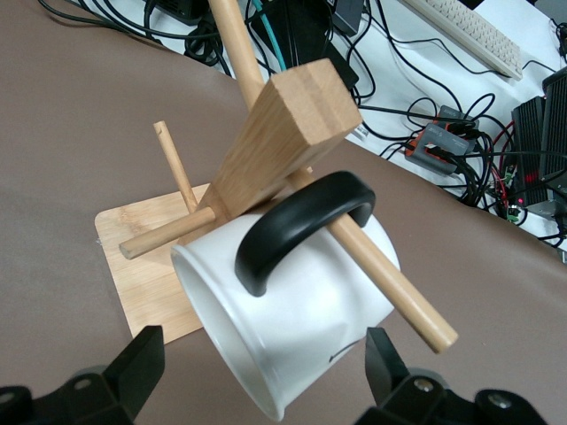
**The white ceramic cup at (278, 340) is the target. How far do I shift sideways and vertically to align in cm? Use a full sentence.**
In the plane perpendicular to the gripper's axis, the tool must move to align with the white ceramic cup at (278, 340) by 0.7 centimetres right and 1.7 centimetres up.

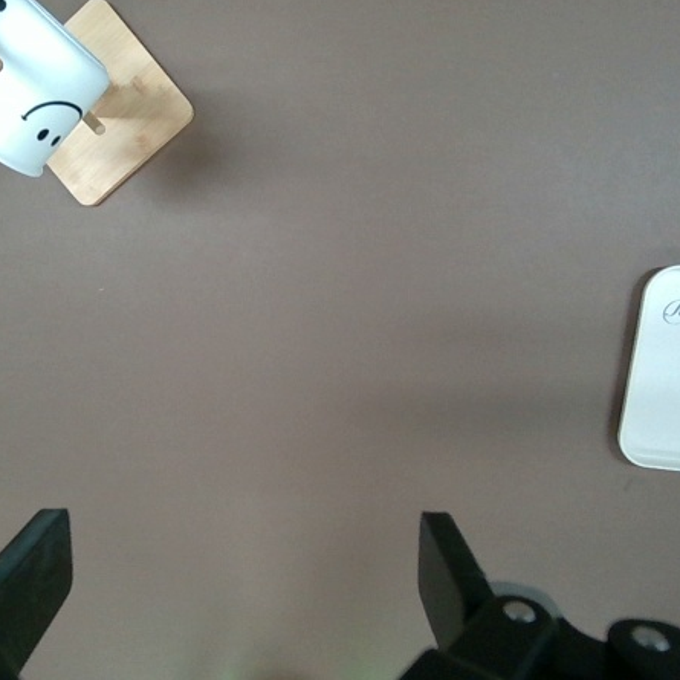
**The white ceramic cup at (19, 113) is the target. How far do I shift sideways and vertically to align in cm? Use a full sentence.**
In the plane perpendicular to the gripper's axis, the tool must move to align with the white ceramic cup at (19, 113) by 15.3 centimetres left and 17.1 centimetres up.

